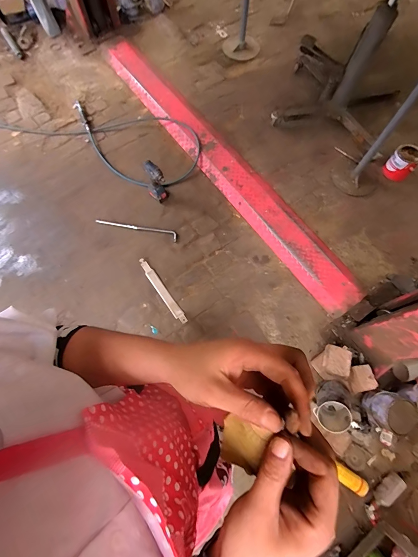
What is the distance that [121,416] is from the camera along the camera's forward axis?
0.31 m

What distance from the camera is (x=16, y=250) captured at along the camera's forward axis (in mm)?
1595

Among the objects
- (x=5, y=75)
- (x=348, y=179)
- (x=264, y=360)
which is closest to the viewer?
(x=264, y=360)

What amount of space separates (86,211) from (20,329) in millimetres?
1595

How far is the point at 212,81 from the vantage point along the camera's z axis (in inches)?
82.92

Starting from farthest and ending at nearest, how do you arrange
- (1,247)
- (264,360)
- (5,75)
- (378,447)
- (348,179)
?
1. (5,75)
2. (348,179)
3. (1,247)
4. (378,447)
5. (264,360)

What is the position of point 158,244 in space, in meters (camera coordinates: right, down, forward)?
(-0.293, -0.198, 1.656)

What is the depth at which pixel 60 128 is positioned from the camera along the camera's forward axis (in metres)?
1.91

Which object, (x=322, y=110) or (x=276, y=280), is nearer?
(x=276, y=280)

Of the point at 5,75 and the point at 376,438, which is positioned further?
the point at 5,75

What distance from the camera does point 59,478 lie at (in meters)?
0.21

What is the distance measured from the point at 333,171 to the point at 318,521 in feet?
6.47

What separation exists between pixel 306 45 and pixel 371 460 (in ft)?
7.58

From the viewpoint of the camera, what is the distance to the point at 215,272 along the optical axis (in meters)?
1.62

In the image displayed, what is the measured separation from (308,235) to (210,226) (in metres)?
0.57

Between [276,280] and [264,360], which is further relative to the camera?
[276,280]

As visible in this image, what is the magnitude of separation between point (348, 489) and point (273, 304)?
2.900 ft

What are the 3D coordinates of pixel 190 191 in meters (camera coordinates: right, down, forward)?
(-0.114, -0.539, 1.766)

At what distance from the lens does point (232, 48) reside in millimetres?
2155

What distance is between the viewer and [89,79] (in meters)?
2.17

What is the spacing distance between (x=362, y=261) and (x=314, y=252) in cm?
26.3

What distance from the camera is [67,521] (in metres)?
0.20

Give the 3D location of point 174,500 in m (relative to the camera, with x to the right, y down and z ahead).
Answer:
(-0.035, 0.231, 0.297)
